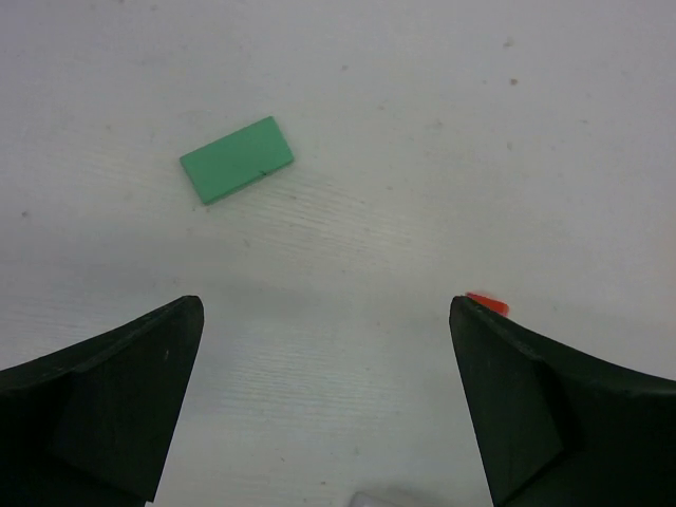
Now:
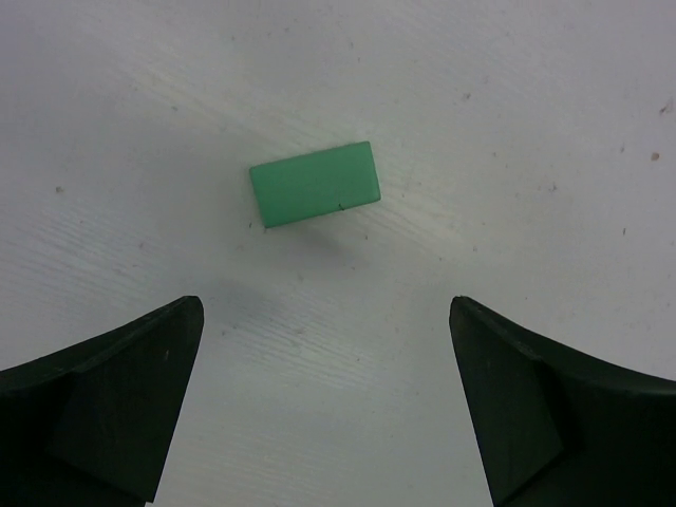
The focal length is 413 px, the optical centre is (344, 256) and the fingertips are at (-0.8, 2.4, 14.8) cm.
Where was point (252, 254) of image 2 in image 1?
[200, 232]
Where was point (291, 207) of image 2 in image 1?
[222, 181]
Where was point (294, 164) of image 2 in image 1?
[215, 146]
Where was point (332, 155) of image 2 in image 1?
[244, 133]
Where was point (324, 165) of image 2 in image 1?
[240, 141]
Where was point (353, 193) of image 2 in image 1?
[270, 160]
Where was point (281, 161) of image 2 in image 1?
[204, 146]
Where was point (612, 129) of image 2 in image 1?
[470, 67]
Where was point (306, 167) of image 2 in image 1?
[226, 146]
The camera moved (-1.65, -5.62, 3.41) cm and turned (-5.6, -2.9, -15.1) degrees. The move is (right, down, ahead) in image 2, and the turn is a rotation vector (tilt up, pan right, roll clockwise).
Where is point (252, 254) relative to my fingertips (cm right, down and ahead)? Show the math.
Same point in image 1: (200, 232)
Lens distortion: small
With the camera's turn undone = (200, 232) rotated by (5.6, 2.9, 15.1) degrees = (237, 158)
Shift in y = 158 - 254 = -96 px
Pixels from centre = 158 - 256 = -98 px
Depth = (focal length * move down - pixels from centre * move ahead) / shift = (413 * (-5.62) - (-98) * 3.41) / (-96) = (-2321.06 - (-334.18)) / (-96) = -1986.88 / (-96) = 20.7 cm
Right of the camera = (x - centre x) * depth / focal length = (252 - 344) * 20.7 / 413 = -4.6 cm
Down from the camera = (y - centre y) * depth / focal length = (254 - 256) * 20.7 / 413 = -0.1 cm
Offset = (right, down, depth) - fingertips = (-4.6, -0.1, 20.7) - (-0.8, 2.4, 14.8) = (-3.8, -2.5, 5.9) cm
If I closed now, would that point be between the fingertips? no
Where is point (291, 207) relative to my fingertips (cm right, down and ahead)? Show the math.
Same point in image 1: (222, 181)
Lens distortion: small
With the camera's turn undone = (222, 181) rotated by (5.6, 2.9, 15.1) degrees = (271, 113)
Shift in y = 113 - 207 = -94 px
Pixels from centre = 113 - 256 = -143 px
Depth = (focal length * move down - pixels from centre * move ahead) / shift = (413 * (-5.62) - (-143) * 3.41) / (-94) = (-2321.06 - (-487.63)) / (-94) = -1833.43 / (-94) = 19.5 cm
Right of the camera = (x - centre x) * depth / focal length = (291 - 344) * 19.5 / 413 = -2.5 cm
Down from the camera = (y - centre y) * depth / focal length = (207 - 256) * 19.5 / 413 = -2.3 cm
Offset = (right, down, depth) - fingertips = (-2.5, -2.3, 19.5) - (-0.8, 2.4, 14.8) = (-1.7, -4.7, 4.7) cm
If I closed now, would that point be between the fingertips? no
